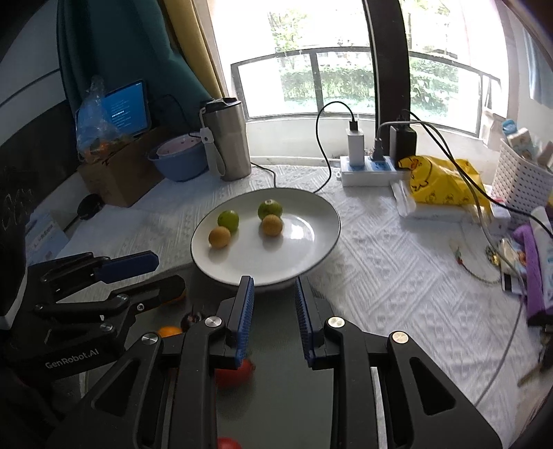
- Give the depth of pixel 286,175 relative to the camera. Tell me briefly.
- Depth: 0.40 meters.
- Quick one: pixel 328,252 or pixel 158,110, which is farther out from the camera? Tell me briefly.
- Pixel 158,110, I'd say.
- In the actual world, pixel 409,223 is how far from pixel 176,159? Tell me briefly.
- 0.44 meters or so.
